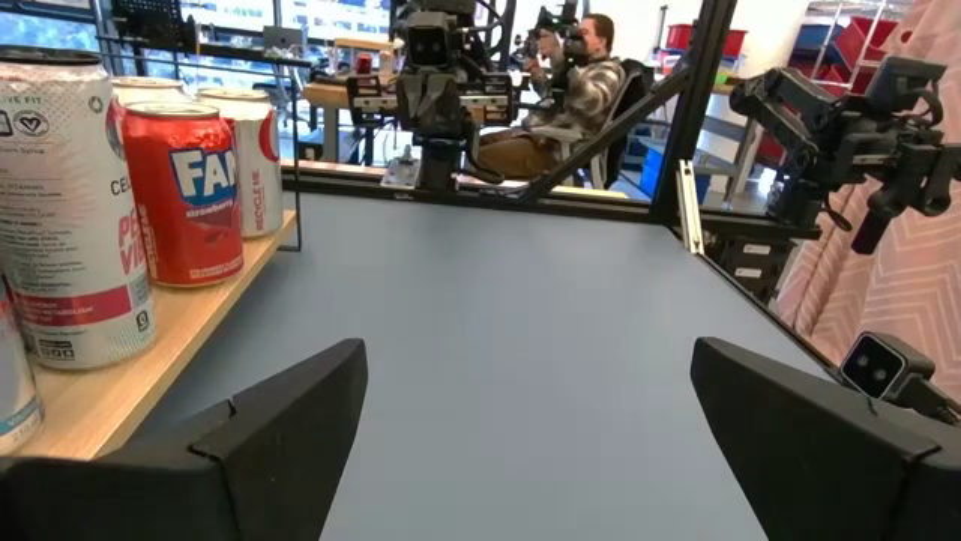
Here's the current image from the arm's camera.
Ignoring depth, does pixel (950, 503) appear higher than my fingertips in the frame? No
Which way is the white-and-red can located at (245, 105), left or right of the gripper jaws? Left
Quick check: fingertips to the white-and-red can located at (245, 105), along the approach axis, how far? 0.341 m
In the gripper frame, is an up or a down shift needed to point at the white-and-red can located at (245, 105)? Up
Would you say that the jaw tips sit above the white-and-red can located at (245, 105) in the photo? No
